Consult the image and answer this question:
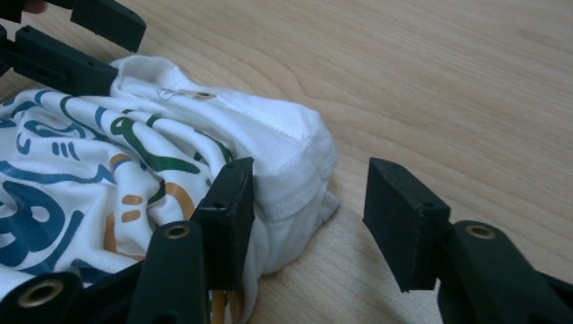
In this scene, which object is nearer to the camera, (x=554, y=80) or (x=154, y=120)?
(x=154, y=120)

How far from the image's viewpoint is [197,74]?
194 millimetres

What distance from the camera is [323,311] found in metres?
0.114

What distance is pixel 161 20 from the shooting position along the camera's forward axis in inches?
9.19

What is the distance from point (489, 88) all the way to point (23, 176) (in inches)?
8.82

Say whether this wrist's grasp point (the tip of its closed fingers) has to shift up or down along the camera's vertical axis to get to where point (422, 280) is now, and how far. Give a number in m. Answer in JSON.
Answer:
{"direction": "down", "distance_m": 0.024}

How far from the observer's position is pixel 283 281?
0.401ft

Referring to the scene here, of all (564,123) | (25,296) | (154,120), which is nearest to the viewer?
(25,296)

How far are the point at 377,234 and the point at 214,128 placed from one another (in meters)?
0.068

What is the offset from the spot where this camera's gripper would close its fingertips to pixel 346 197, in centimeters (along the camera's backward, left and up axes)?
(-2.3, -1.9, -1.0)

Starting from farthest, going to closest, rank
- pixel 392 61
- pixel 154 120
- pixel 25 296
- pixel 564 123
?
pixel 392 61 > pixel 564 123 > pixel 154 120 > pixel 25 296

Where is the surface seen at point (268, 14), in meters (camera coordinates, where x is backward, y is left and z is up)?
(-0.216, 0.013, 0.109)

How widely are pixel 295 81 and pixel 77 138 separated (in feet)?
0.379

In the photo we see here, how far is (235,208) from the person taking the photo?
0.070 m

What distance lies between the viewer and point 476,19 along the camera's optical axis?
0.181 metres

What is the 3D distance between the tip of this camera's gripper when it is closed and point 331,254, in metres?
0.037

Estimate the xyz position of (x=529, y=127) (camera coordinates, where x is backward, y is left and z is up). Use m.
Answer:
(-0.139, -0.116, 0.016)

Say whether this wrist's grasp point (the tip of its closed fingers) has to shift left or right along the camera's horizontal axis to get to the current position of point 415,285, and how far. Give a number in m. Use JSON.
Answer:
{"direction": "right", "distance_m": 0.025}

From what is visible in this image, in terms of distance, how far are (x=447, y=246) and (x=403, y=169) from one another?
2.8 cm

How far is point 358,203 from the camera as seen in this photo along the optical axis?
0.134m

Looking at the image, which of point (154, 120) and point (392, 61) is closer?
point (154, 120)

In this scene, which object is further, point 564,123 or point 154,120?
point 564,123

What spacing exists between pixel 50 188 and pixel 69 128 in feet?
0.128

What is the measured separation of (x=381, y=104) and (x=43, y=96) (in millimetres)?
173

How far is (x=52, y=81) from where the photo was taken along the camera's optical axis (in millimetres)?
143

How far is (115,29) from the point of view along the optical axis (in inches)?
7.35

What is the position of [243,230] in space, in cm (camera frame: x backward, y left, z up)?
(-7.9, 1.1, -1.8)
